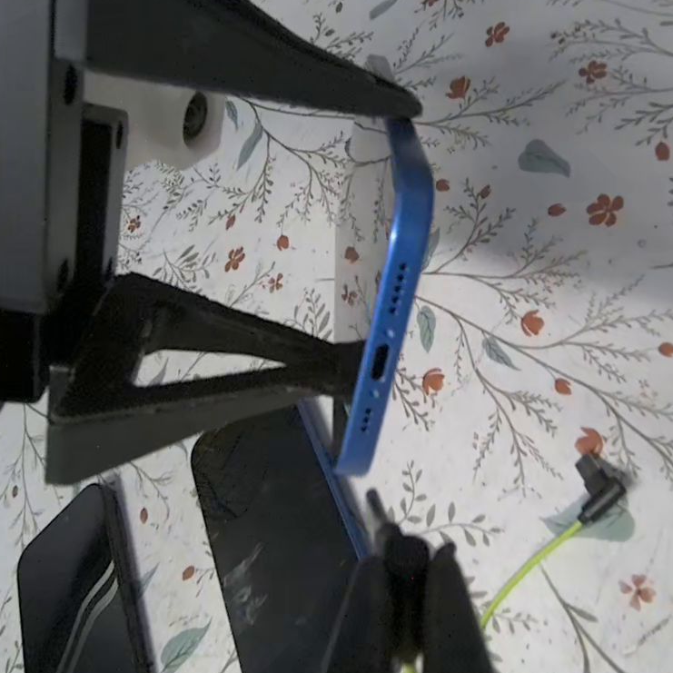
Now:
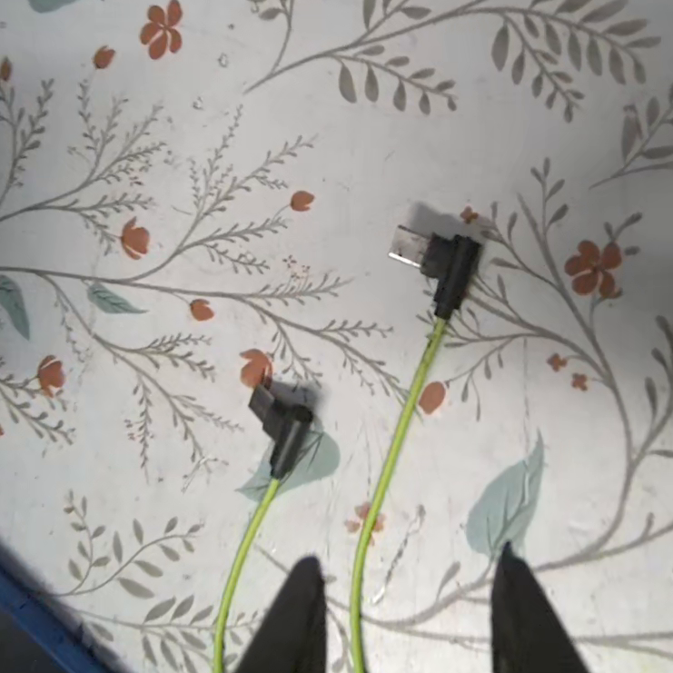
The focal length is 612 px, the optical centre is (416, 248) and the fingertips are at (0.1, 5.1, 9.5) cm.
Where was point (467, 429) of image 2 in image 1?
out of view
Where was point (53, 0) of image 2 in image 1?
[535, 166]
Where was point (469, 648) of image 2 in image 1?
out of view
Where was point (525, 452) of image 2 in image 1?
out of view
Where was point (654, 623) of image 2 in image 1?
out of view
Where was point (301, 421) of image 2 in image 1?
[617, 492]
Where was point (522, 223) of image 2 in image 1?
out of view
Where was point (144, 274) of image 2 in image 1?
[529, 347]
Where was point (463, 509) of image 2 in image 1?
out of view
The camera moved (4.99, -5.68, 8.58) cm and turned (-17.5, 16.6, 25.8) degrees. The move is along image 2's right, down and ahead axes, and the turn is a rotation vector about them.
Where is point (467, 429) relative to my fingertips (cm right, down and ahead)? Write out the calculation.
Match in image 1: out of view, so can't triangulate
Depth by eye: about 15.4 cm
Right of the camera: about 1.3 cm
Down from the camera: about 4.2 cm
From the fingertips = (right, down, depth) - fingertips = (1.3, 4.2, 15.4) - (0.1, 5.1, 9.5) = (1.2, -0.9, 5.9) cm
Between the fingers? no
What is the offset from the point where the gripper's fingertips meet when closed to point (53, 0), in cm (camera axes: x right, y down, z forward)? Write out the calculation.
Match in image 1: (535, 166)
Lens distortion: small
With the camera's turn undone = (535, 166) rotated by (17.5, -16.6, -25.8) degrees = (266, -41)
Parallax in x = 266 - 53 = 213 px
Pixels from centre = 266 - 416 = -150 px
Depth = (focal length * move right - pixels from centre * move ahead) / parallax = (612 * 4.99 - (-150) * 8.58) / 213 = (3053.88 - (-1287)) / 213 = 4340.88 / 213 = 20.4 cm
Right of the camera: about -12.1 cm
Down from the camera: about -7.7 cm
From the fingertips = (right, down, depth) - fingertips = (-12.1, -7.7, 20.4) - (0.1, 5.1, 9.5) = (-12.2, -12.8, 10.9) cm
Between the fingers? no
